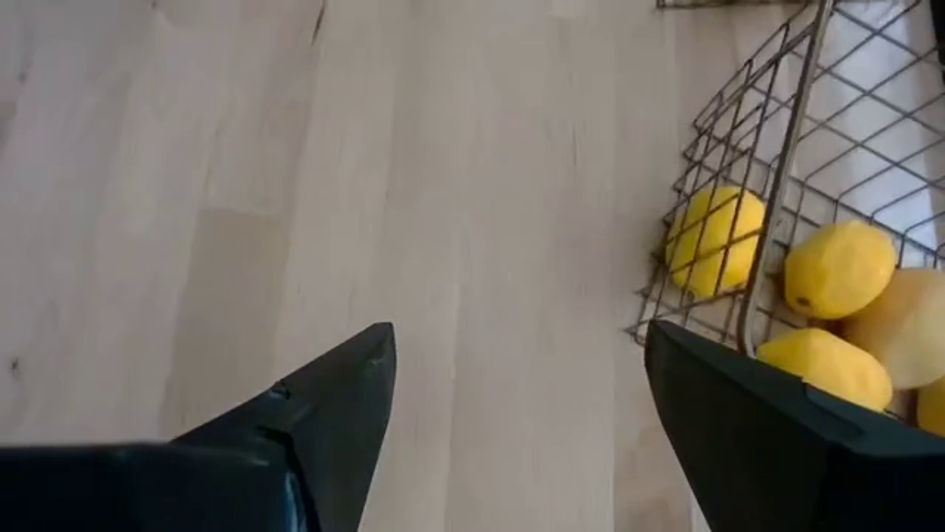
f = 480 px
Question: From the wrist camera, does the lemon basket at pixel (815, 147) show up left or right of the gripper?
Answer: Right.

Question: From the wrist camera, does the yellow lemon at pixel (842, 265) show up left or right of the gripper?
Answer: Right.

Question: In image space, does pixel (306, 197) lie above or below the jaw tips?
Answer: Above.

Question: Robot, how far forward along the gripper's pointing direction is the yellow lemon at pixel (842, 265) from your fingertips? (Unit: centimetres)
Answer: 16.3 cm.

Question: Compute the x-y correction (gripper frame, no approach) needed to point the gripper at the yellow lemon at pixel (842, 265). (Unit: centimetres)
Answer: 20.5 cm right, 4.2 cm down.

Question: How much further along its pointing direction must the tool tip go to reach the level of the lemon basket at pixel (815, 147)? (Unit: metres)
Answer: 0.258 m.

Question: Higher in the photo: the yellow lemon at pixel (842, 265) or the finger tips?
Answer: The yellow lemon at pixel (842, 265).

